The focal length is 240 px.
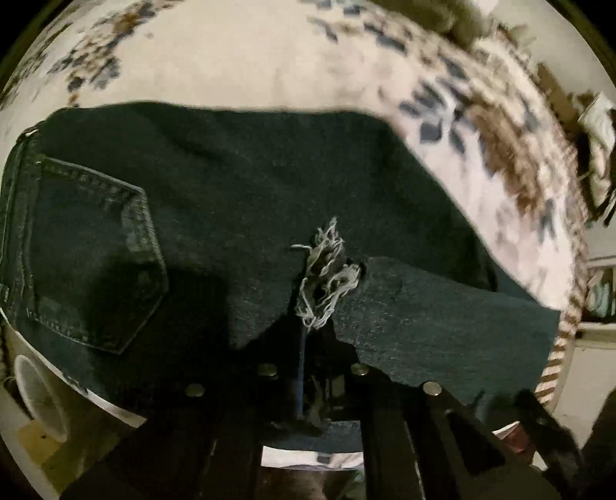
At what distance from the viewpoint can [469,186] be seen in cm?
14.7

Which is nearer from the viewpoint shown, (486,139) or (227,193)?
(227,193)

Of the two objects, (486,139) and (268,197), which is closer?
(268,197)

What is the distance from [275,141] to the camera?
11.6 centimetres

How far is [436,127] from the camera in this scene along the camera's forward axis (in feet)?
0.466

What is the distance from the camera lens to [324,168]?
12.1 centimetres

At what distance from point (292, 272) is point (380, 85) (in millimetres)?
147

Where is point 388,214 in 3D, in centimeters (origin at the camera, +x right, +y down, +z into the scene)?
(4.2, -2.6, 12.7)

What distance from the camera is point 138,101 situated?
0.336 feet

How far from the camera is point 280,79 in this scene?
4.77 inches

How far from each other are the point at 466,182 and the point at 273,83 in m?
0.154

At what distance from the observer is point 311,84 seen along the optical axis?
0.125 m

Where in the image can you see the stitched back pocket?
(96, 254)

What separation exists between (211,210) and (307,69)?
11.7cm

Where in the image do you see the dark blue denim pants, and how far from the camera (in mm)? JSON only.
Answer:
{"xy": [246, 200], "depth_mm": 110}

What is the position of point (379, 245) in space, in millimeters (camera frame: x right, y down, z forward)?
(35, -8, 124)

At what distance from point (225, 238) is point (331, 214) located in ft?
0.176

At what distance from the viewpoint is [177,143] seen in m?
0.104
